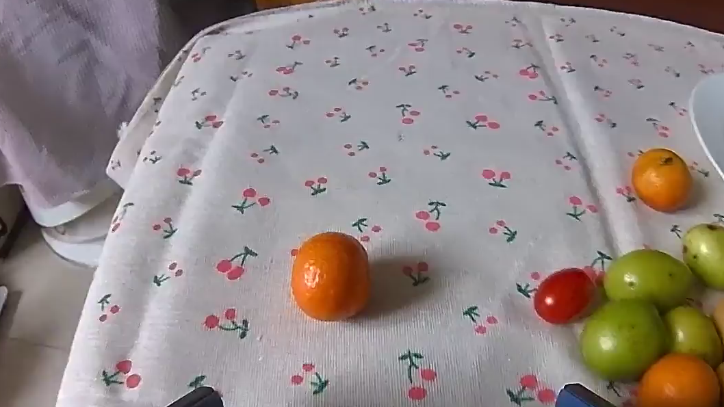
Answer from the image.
The arm must reach the tangerine near (662, 176), starting from the small orange near (330, 274); which direction across the image is that, left or right?
Right.
Of the two ends of the x-interval covering the small orange near (330, 274) and the tangerine near (662, 176), which, right or left, is set by the tangerine near (662, 176)?
Right.
